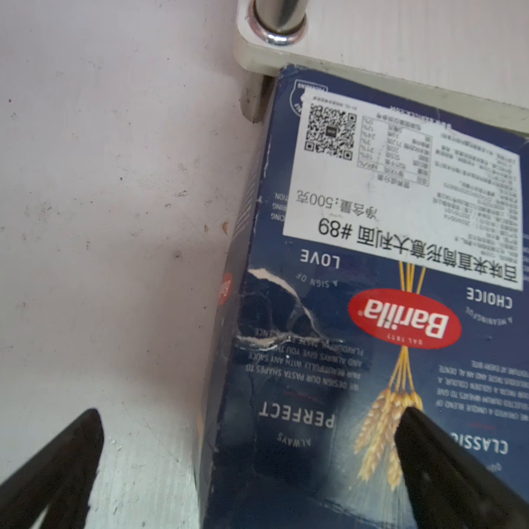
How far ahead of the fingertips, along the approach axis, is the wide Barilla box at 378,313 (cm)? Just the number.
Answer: 3.7
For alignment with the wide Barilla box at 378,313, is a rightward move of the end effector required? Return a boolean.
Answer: true
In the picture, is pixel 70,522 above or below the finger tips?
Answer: below
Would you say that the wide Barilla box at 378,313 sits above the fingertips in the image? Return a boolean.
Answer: true
